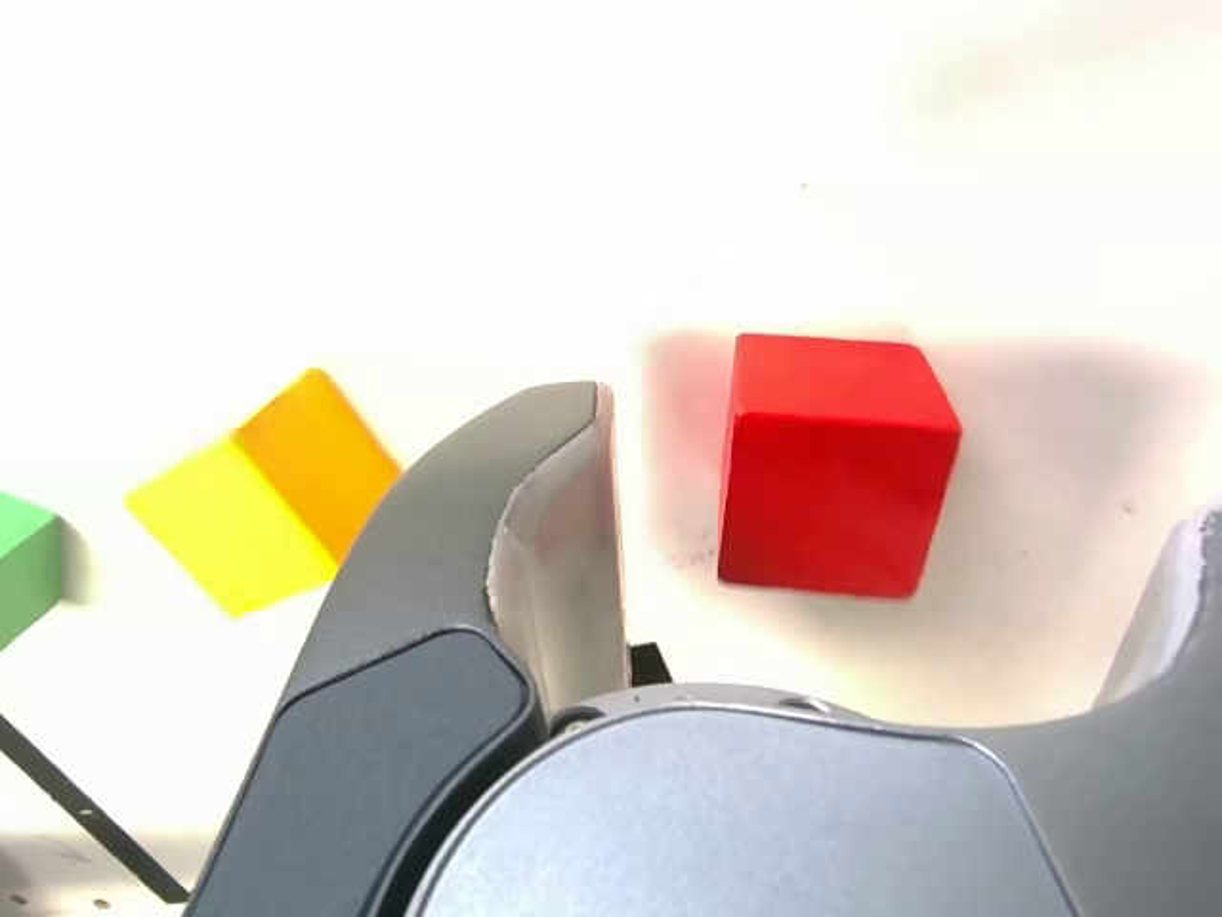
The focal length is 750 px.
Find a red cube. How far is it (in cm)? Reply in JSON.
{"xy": [835, 467], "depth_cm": 13.8}
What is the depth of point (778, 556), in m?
0.149
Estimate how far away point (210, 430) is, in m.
0.207
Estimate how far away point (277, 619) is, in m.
0.241
